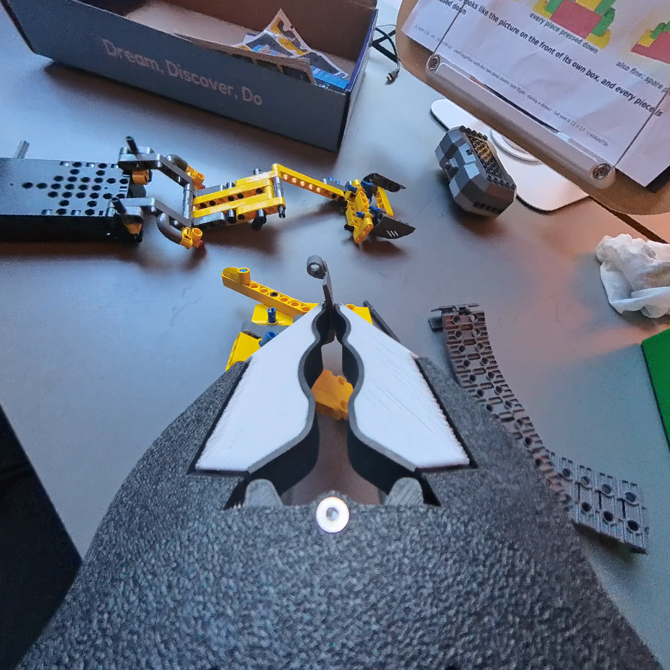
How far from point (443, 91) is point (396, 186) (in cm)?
13.3

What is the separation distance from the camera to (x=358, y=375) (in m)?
0.095

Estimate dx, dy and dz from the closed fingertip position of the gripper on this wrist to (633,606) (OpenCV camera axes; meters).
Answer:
(0.176, 0.173, 0.012)

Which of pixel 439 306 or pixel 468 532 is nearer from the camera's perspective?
pixel 468 532

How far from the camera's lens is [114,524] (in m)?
0.053

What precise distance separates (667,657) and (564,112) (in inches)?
15.51

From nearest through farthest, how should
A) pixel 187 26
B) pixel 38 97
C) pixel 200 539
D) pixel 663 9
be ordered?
pixel 200 539 → pixel 663 9 → pixel 38 97 → pixel 187 26

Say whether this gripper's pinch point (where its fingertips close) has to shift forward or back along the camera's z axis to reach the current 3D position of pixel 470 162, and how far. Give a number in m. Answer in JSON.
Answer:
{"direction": "forward", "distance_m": 0.122}

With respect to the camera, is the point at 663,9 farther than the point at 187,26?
No

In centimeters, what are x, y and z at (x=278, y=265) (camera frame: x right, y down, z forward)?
(-4.6, -5.7, 23.1)

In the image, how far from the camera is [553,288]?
276 millimetres

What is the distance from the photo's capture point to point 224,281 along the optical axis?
0.586ft

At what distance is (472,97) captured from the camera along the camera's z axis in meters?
0.278

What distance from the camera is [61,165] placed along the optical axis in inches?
8.02

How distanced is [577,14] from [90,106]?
44.5 centimetres

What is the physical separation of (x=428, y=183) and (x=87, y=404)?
0.362 meters

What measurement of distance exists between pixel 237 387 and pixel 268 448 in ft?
0.082

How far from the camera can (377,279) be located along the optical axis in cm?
24.3

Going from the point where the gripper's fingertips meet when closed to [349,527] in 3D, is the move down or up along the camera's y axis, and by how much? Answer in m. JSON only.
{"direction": "down", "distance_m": 0.049}

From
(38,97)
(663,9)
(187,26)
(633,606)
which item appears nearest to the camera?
(633,606)

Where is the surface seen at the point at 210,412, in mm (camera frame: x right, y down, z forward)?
(-34, 21, 77)

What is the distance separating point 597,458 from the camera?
0.670 ft

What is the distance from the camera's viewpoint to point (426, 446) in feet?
0.225

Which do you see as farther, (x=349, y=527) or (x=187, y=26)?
(x=187, y=26)

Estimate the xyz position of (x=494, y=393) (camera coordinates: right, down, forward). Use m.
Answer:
(0.111, 0.041, 0.196)

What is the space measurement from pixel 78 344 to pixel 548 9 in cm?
45.3

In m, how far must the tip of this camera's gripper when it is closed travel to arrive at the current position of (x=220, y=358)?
0.089
